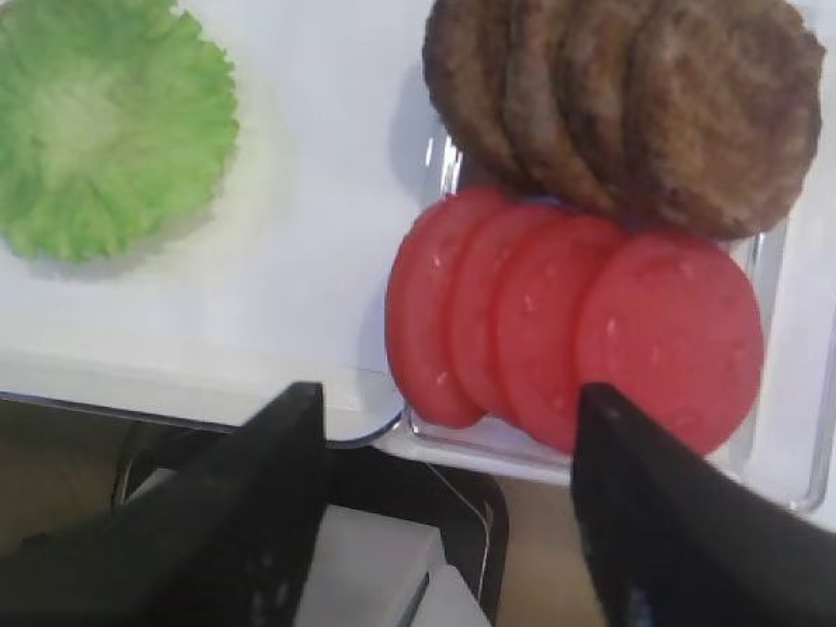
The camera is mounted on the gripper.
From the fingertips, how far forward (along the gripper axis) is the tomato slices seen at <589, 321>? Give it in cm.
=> The gripper's remaining advance to be level with the tomato slices seen at <589, 321> is 10.3 centimetres.
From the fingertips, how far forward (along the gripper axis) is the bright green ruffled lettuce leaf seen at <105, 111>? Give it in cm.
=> The gripper's remaining advance to be level with the bright green ruffled lettuce leaf seen at <105, 111> is 17.7 centimetres.
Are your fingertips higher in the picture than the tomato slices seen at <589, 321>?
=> No.
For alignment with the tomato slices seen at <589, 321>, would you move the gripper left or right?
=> In this image, the tomato slices seen at <589, 321> sits on the gripper's right.
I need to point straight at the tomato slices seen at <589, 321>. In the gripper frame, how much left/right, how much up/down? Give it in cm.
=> To center the tomato slices seen at <589, 321> on the tool axis, the gripper moves 4.7 centimetres right and 2.4 centimetres down.
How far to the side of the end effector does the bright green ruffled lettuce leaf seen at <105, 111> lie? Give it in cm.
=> Centering the tool tip on the bright green ruffled lettuce leaf seen at <105, 111> calls for a sideways translation of 13.6 centimetres left.
